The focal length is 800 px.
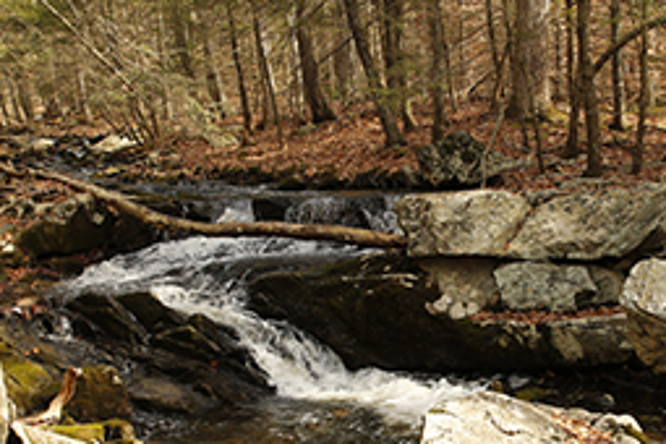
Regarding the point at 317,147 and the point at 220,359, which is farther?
the point at 317,147

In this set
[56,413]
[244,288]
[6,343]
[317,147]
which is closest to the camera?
[56,413]

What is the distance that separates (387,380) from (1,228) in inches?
322

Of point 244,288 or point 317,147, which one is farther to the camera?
point 317,147

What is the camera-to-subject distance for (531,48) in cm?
1836

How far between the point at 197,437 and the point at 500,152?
8.96 metres

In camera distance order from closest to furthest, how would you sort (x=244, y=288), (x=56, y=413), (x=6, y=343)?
(x=56, y=413)
(x=6, y=343)
(x=244, y=288)

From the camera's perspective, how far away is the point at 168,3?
23.8 metres

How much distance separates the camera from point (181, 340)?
12159mm

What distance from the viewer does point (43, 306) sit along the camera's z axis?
512 inches

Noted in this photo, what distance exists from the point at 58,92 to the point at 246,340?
3133cm

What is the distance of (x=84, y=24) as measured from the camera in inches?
409

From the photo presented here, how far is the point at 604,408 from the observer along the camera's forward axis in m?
9.46

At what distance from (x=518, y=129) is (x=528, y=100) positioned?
75 centimetres

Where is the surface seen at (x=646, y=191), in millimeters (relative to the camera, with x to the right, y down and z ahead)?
(4438, -440, 10976)

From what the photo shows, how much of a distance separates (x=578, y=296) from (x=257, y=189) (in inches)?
387

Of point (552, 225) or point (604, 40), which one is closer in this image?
point (552, 225)

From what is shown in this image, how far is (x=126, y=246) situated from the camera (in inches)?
625

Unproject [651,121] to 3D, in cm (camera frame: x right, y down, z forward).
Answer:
(751, -239, 1841)

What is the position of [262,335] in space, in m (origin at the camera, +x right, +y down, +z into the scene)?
(-1.03, 1.75, 12.41)

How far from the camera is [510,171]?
47.4ft

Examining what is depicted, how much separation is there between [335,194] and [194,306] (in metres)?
4.59

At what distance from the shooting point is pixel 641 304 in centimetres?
904
